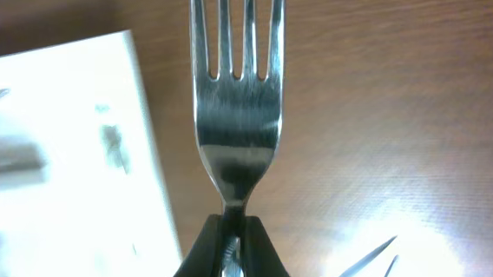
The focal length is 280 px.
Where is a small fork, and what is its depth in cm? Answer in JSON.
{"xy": [236, 102], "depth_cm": 8.4}
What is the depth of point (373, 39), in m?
0.208
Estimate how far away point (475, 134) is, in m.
0.212
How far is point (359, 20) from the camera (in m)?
0.206
